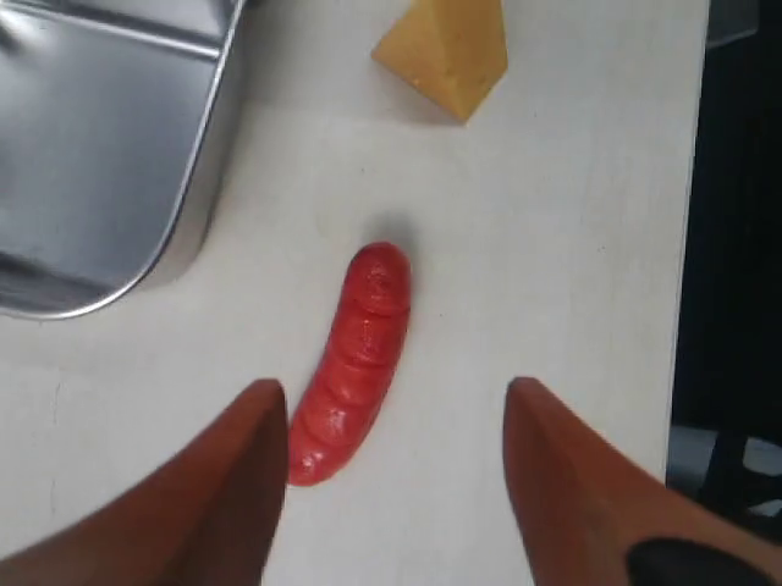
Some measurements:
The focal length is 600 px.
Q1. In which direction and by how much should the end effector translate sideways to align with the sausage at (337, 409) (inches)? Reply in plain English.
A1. To line the gripper up with the sausage at (337, 409), it needs to move 0.8 in left.

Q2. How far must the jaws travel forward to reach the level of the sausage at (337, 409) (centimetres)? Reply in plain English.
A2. To be level with the sausage at (337, 409), the gripper must still advance 8.4 cm.

